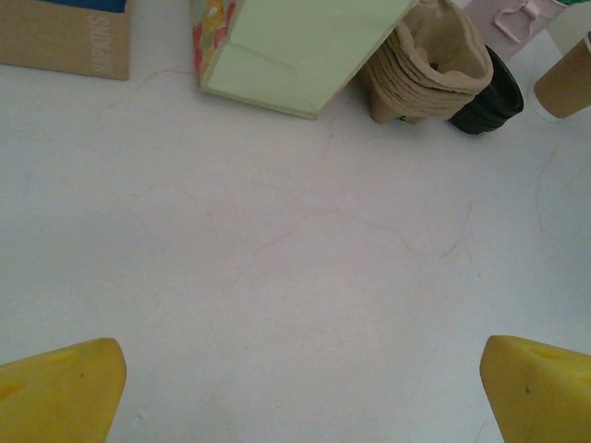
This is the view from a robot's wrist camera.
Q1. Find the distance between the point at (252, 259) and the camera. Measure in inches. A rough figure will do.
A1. Around 10 in.

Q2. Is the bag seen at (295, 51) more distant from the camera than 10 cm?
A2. Yes.

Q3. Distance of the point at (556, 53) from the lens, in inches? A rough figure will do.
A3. Around 25 in.

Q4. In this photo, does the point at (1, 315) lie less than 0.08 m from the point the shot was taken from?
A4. No.

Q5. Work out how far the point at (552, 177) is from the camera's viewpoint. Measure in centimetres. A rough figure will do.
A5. Around 46 cm.

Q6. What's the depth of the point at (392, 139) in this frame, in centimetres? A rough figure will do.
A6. Around 37 cm.

